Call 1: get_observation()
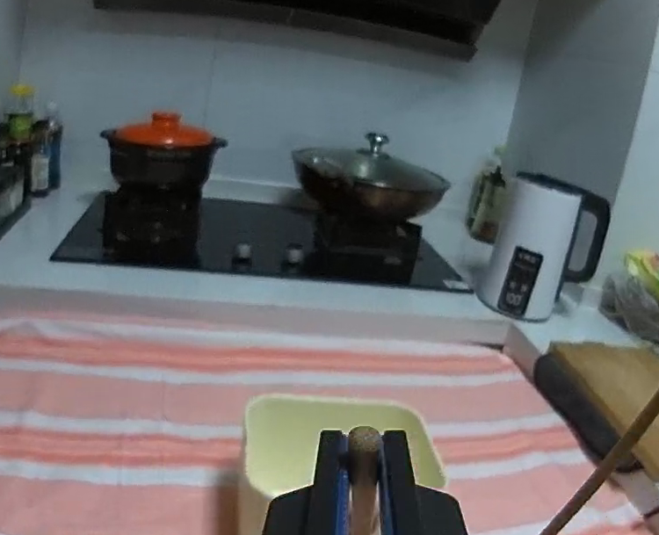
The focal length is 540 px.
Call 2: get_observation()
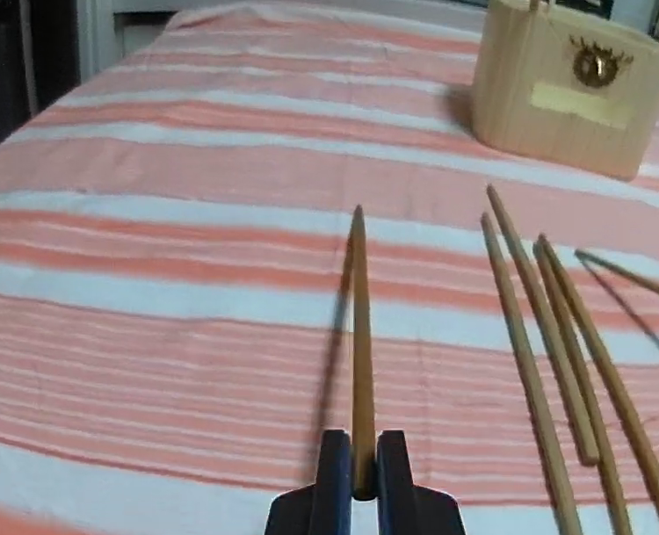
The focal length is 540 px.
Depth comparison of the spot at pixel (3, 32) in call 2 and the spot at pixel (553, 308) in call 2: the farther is the spot at pixel (3, 32) in call 2.
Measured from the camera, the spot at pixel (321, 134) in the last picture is 42.1 cm away.
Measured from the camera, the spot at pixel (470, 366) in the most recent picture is 22.9 cm away.
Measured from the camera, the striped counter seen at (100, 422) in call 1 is 56.8 cm away.
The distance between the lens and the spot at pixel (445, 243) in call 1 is 124.2 cm.
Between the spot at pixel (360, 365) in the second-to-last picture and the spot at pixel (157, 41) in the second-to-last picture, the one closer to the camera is the spot at pixel (360, 365) in the second-to-last picture.
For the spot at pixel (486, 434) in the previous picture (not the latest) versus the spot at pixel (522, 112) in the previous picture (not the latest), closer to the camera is the spot at pixel (486, 434) in the previous picture (not the latest).
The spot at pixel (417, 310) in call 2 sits 25.7 cm from the camera.
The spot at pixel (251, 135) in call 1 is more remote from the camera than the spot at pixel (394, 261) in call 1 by 23.2 cm.
